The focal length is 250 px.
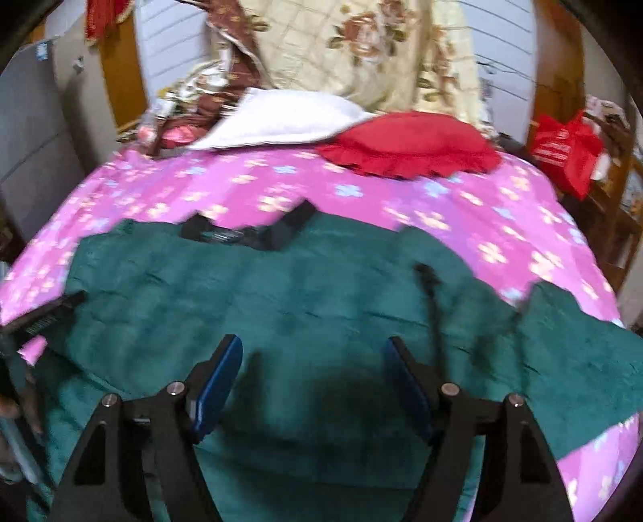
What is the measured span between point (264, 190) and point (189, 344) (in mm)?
284

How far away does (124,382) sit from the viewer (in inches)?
4.69

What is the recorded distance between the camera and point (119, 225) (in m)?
0.264

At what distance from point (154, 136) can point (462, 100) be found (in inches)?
40.20

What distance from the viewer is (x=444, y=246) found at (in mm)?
203

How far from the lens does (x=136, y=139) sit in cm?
69.9

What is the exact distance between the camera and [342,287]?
16.7 centimetres

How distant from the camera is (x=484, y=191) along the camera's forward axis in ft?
1.113

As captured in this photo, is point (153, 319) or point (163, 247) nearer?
point (153, 319)

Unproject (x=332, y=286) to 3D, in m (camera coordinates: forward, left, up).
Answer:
(0.168, -0.015, -0.009)

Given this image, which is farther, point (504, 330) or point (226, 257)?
point (226, 257)

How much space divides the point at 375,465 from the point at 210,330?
0.132 m

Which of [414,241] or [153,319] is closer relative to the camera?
[153,319]

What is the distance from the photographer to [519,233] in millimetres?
259

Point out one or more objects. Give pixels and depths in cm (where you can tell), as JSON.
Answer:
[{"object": "jacket", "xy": [281, 289], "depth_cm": 17.2}, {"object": "black cord", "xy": [432, 297]}, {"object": "red bag", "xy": [563, 149]}]

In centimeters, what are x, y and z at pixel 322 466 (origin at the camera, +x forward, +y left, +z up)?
(10.7, -0.7, -10.8)

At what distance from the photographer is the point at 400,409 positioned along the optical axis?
118 mm

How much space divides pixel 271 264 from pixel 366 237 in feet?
0.302
